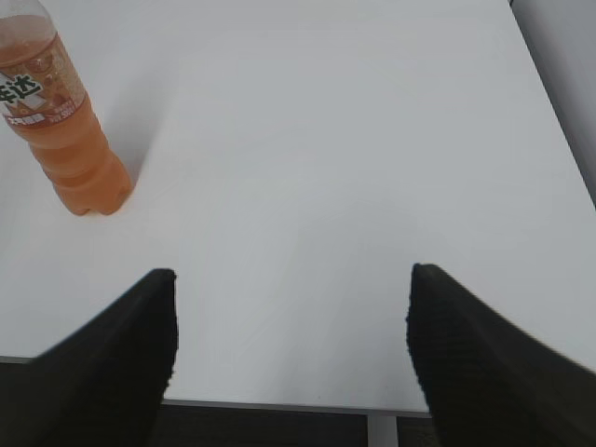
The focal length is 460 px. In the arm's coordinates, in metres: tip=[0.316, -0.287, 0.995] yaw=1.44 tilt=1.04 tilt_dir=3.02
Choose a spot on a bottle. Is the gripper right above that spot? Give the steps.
Bottle: pixel (44, 98)
Where the gripper would land: (296, 443)
Gap right in the image ≈ -0.177 m
Gap up in the image ≈ 0.207 m
Image right, in the arm's axes = (cos(yaw), sin(yaw)) = (cos(1.44), sin(1.44)) = (0.130, 0.991)
Image up, in the arm's axes = (-sin(yaw), cos(yaw)) = (-0.991, 0.130)
Move = gap right × image right + gap up × image up = -0.177 × (0.130, 0.991) + 0.207 × (-0.991, 0.130) = (-0.228, -0.148) m
Goal = tip + move = (0.316, -0.287) + (-0.228, -0.148) = (0.088, -0.435) m
Distance to move = √((-0.228)² + (-0.148)²) = 0.272 m
Lined up (within 0.02 m)? 0.272 ≥ 0.02, so no
